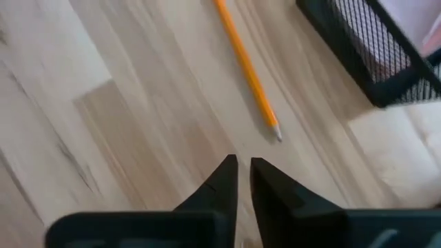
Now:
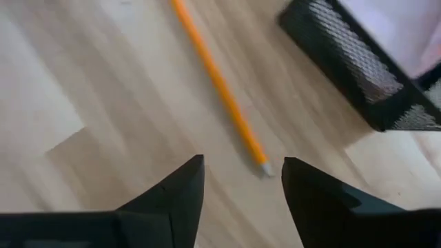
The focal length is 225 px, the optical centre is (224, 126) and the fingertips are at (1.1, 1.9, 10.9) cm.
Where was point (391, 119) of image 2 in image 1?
[391, 96]
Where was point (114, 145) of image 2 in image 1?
[137, 98]
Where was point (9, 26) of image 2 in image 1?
out of view
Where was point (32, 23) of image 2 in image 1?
out of view
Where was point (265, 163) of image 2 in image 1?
[276, 126]
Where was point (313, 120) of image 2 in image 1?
[322, 93]
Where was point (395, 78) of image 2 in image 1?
[404, 56]
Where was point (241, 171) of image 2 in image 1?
[253, 133]
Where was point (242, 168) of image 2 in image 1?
[254, 130]
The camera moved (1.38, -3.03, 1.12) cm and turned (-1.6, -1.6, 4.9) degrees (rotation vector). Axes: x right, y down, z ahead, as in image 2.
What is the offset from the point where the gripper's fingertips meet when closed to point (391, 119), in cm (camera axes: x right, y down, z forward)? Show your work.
Same point in image 1: (391, 96)
Lens distortion: small
Corrected for the turn = (391, 96) rotated by (1.6, 1.6, -4.9) degrees = (398, 74)
Parallax in y = 74 - 119 = -45 px
Pixels from centre = 74 - 126 = -52 px
Depth = (focal length * move down - pixels from centre * move ahead) / parallax = (225 * (-3.03) - (-52) * 1.12) / (-45) = (-681.75 - (-58.24)) / (-45) = -623.51 / (-45) = 13.9 cm
Right of the camera = (x - centre x) * depth / focal length = (391 - 224) * 13.9 / 225 = 10.3 cm
Down from the camera = (y - centre y) * depth / focal length = (119 - 126) * 13.9 / 225 = -0.4 cm
From the fingertips = (right, down, depth) - fingertips = (10.3, -0.4, 13.9) - (1.1, 1.9, 10.9) = (9.2, -2.3, 3.0) cm
Between the fingers? no
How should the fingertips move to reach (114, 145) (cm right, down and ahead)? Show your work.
Same point in image 1: (137, 98)
Lens distortion: small
Corrected for the turn = (137, 98) rotated by (1.6, 1.6, -4.9) degrees = (142, 99)
Parallax in y = 99 - 145 = -46 px
Pixels from centre = 99 - 126 = -27 px
Depth = (focal length * move down - pixels from centre * move ahead) / parallax = (225 * (-3.03) - (-27) * 1.12) / (-46) = (-681.75 - (-30.24)) / (-46) = -651.51 / (-46) = 14.2 cm
Right of the camera: about -7.1 cm
Down from the camera: about 1.2 cm
From the fingertips = (right, down, depth) - fingertips = (-7.1, 1.2, 14.2) - (1.1, 1.9, 10.9) = (-8.2, -0.7, 3.3) cm
Between the fingers? no
